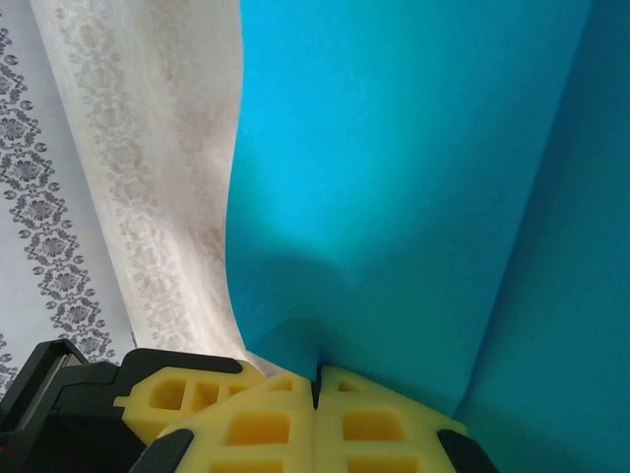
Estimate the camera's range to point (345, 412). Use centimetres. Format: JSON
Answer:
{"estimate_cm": 7.0}
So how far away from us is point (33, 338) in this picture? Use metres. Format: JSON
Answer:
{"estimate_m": 0.602}
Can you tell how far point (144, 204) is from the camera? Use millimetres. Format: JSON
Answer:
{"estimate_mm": 280}
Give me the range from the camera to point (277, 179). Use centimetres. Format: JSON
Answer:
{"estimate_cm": 7.7}
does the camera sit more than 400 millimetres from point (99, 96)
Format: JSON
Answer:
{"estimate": false}
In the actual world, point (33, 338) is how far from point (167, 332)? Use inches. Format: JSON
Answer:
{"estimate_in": 15.5}
